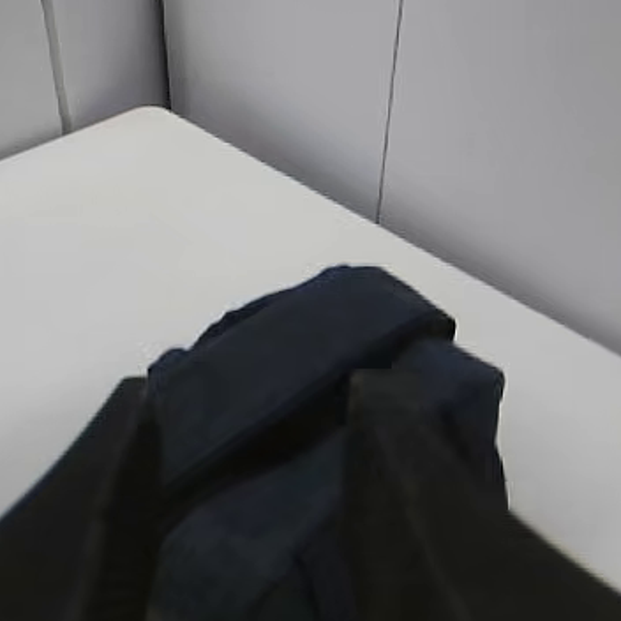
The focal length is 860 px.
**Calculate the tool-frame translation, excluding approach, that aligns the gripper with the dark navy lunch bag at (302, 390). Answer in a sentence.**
It's 2.9 cm right and 14.2 cm down in the gripper's frame.

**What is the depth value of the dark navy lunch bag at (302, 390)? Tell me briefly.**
It's roughly 38.4 cm from the lens.

